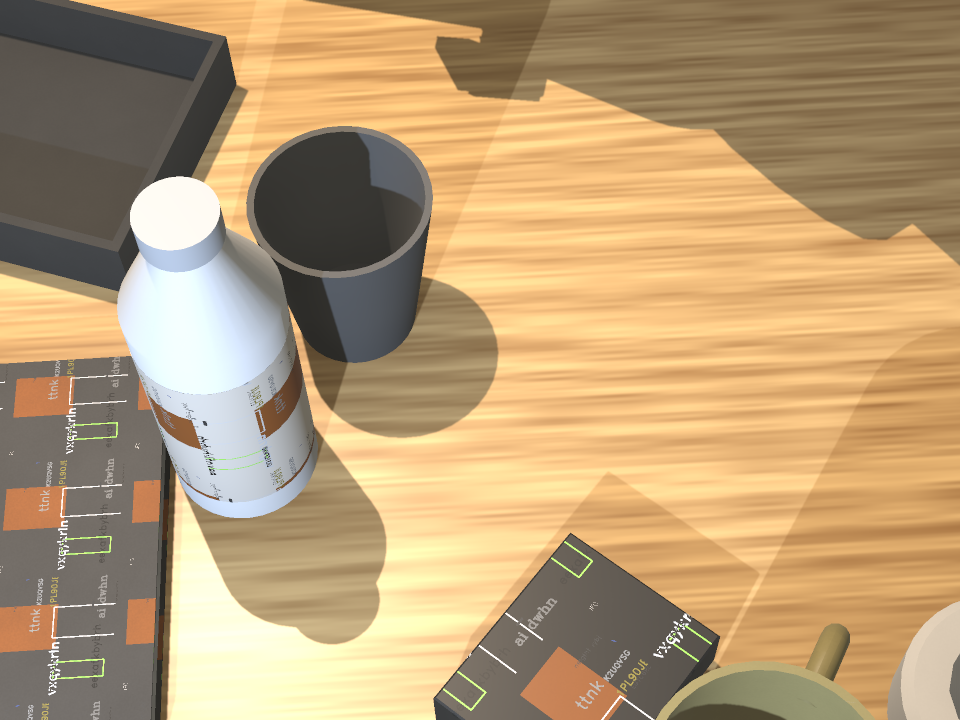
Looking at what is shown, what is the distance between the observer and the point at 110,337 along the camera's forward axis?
0.75 metres

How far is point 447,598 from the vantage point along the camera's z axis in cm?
68.3

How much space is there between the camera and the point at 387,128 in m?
0.80

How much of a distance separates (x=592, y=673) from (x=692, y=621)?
0.143 ft

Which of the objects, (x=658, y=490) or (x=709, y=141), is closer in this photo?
(x=658, y=490)

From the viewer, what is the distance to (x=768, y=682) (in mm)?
557

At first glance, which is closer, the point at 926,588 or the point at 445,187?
the point at 926,588

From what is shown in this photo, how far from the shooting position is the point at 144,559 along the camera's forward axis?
0.67m

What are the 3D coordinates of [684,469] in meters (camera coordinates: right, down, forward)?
(0.085, 0.045, 0.710)

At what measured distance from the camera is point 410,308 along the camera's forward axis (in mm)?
722

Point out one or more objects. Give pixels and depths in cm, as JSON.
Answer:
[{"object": "bottle", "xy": [216, 353], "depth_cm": 59.7}]

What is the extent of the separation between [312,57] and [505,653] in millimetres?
327

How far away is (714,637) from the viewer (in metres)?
0.65

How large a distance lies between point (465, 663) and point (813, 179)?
289mm

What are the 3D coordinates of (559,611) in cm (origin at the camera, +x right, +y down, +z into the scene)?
(3.0, 9.6, 65.1)

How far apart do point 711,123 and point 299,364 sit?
25.4 centimetres

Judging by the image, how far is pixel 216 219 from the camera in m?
0.57

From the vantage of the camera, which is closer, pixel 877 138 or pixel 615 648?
pixel 615 648
